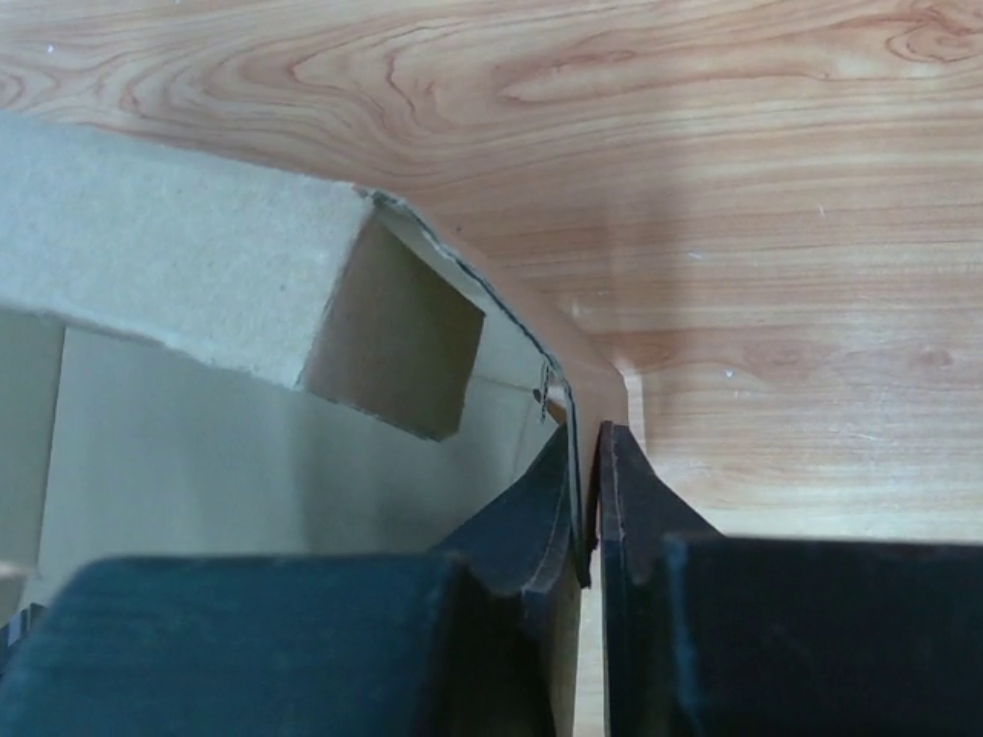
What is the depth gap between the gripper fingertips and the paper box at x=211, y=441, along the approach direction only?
The paper box at x=211, y=441 is 0.055 m ahead.

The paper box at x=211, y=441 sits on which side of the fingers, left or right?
Should be left.

